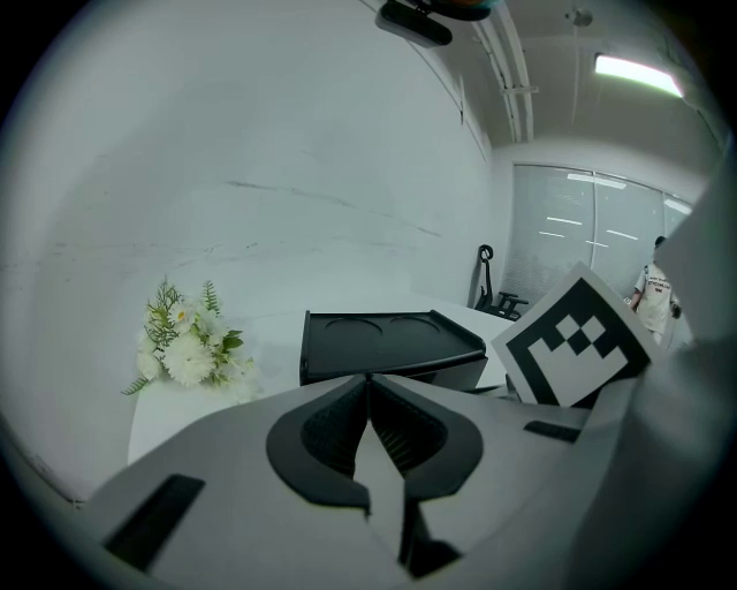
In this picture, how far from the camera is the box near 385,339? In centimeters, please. 22 centimeters.
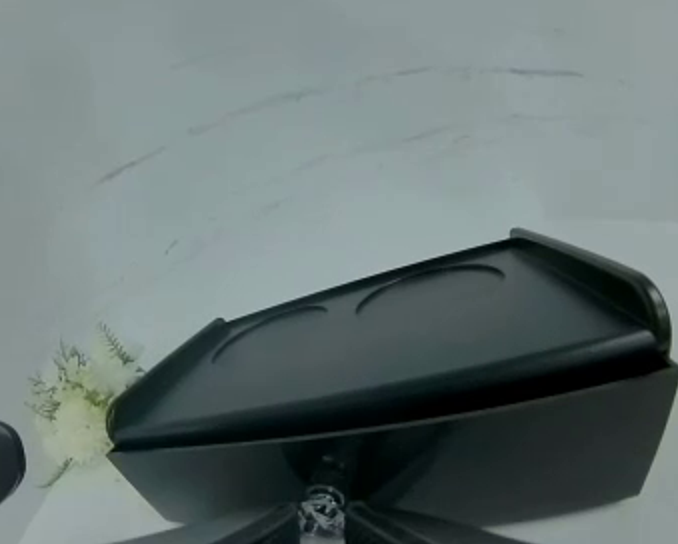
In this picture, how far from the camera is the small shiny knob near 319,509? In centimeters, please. 9 centimeters.
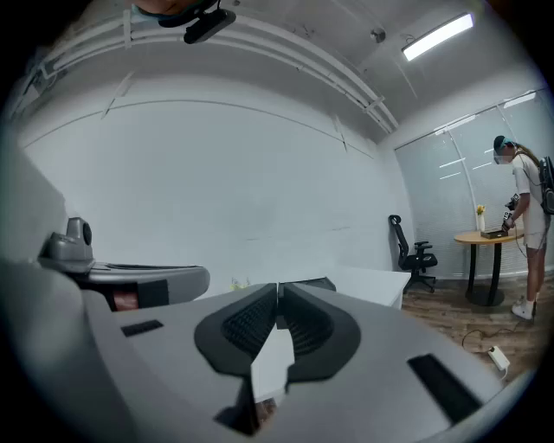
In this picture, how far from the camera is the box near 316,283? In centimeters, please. 54 centimeters.
